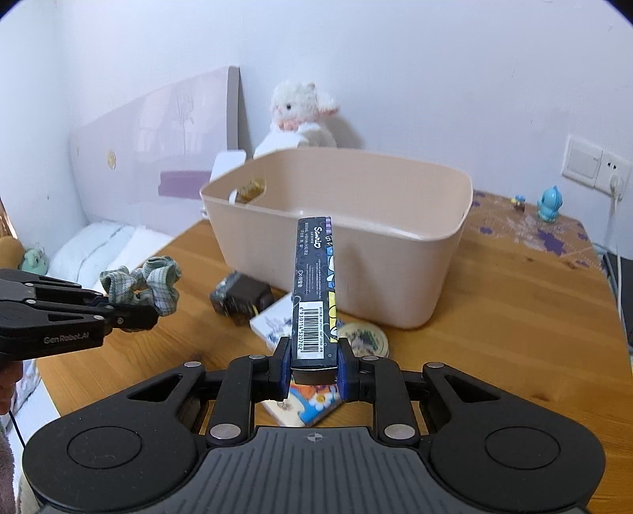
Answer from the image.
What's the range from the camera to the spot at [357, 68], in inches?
20.2 in from the camera.
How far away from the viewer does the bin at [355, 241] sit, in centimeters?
23.4 cm or so.
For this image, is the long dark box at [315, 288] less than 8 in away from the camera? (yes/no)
Yes.
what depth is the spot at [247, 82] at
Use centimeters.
That's 64.7 cm.
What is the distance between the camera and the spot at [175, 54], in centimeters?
Around 66.2 cm.
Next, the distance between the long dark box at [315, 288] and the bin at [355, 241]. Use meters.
It's about 0.098 m.
